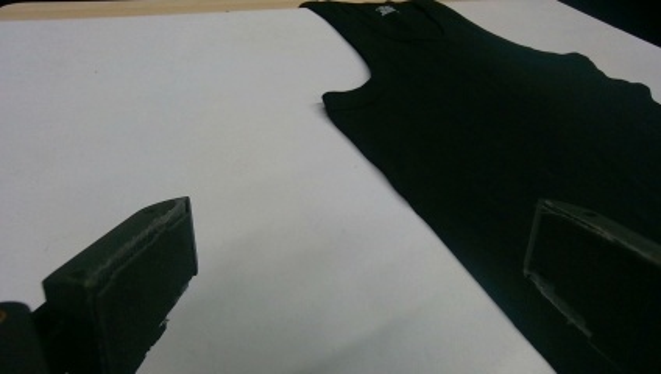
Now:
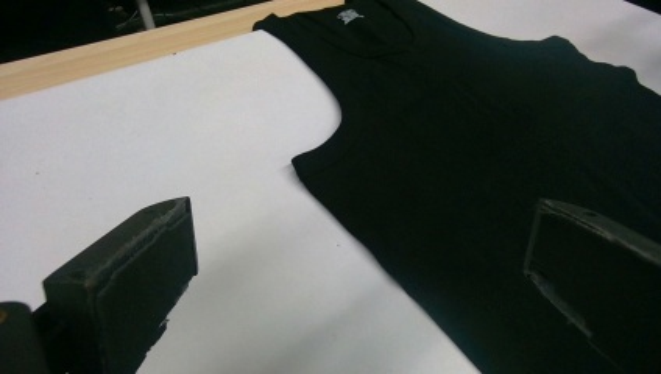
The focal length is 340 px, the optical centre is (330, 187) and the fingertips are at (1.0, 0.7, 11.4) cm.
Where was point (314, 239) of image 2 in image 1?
[333, 165]
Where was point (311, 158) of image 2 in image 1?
[340, 97]
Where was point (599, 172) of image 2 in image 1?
[607, 155]
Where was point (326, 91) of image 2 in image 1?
[358, 56]
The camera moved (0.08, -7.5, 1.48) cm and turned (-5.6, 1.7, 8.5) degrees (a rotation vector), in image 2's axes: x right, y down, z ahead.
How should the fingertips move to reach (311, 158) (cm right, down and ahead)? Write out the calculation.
Same point in image 1: (340, 97)
Lens distortion: small
Without the rotation = (340, 97) rotated by (5.6, -1.7, -8.5) degrees = (314, 61)
Parallax in y = 61 - 158 = -97 px
Pixels from centre = 61 - 187 = -126 px
Depth = (focal length * move down - pixels from centre * move ahead) / parallax = (340 * (-7.5) - (-126) * 1.48) / (-97) = (-2550 - (-186.48)) / (-97) = -2363.52 / (-97) = 24.4 cm
Right of the camera = (x - centre x) * depth / focal length = (311 - 330) * 24.4 / 340 = -1.4 cm
Down from the camera = (y - centre y) * depth / focal length = (158 - 187) * 24.4 / 340 = -2.1 cm
Offset = (right, down, depth) - fingertips = (-1.4, -2.1, 24.4) - (1.0, 0.7, 11.4) = (-2.4, -2.8, 13.0) cm
Is that point where the fingertips would close? no
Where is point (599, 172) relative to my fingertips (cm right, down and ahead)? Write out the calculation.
Same point in image 1: (607, 155)
Lens distortion: small
Without the rotation = (607, 155) rotated by (5.6, -1.7, -8.5) degrees = (586, 82)
Parallax in y = 82 - 172 = -90 px
Pixels from centre = 82 - 187 = -105 px
Depth = (focal length * move down - pixels from centre * move ahead) / parallax = (340 * (-7.5) - (-105) * 1.48) / (-90) = (-2550 - (-155.4)) / (-90) = -2394.6 / (-90) = 26.6 cm
Right of the camera ~ 21.3 cm
Down from the camera ~ -1.2 cm
Offset = (right, down, depth) - fingertips = (21.3, -1.2, 26.6) - (1.0, 0.7, 11.4) = (20.3, -1.9, 15.2) cm
Is that point where the fingertips would close? no
